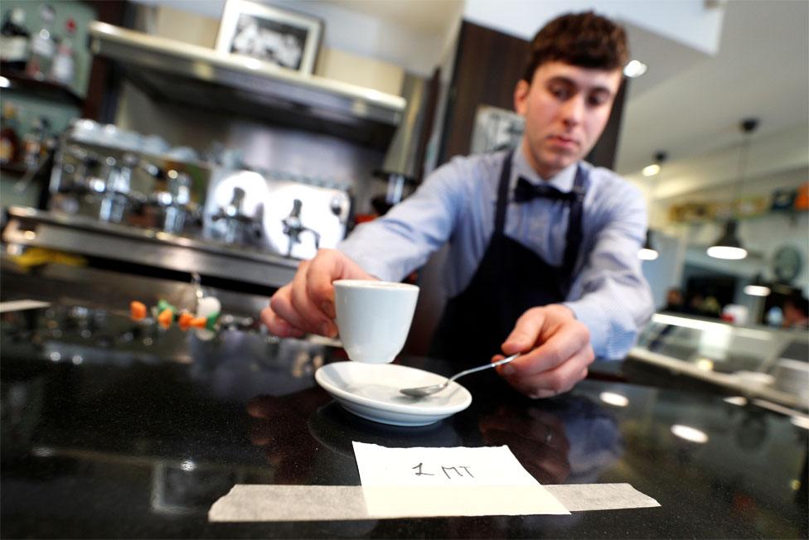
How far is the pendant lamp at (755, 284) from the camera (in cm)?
328.4
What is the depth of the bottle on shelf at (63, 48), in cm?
233.0
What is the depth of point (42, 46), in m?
2.307
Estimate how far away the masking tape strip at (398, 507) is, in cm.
30.6
